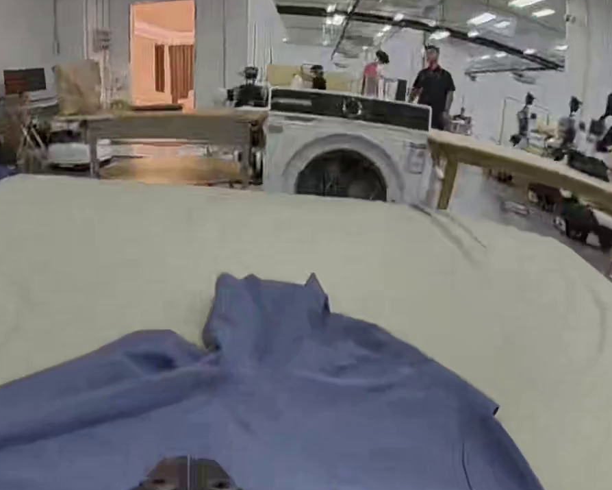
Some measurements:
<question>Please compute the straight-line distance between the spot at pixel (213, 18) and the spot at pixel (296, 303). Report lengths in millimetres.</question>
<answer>Straight-line distance, the spot at pixel (213, 18) to the spot at pixel (296, 303): 6347 mm.</answer>
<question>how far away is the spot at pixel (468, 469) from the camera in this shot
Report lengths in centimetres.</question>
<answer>The spot at pixel (468, 469) appears at a camera distance of 26.4 cm.</answer>
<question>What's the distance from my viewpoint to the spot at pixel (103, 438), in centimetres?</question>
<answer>Looking through the camera, the spot at pixel (103, 438) is about 22.6 cm away.</answer>
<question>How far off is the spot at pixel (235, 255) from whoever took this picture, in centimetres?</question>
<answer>Looking through the camera, the spot at pixel (235, 255) is about 58.6 cm away.</answer>
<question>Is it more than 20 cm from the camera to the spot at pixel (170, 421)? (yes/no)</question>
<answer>Yes</answer>
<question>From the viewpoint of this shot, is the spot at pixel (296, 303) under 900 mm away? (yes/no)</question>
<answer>Yes</answer>
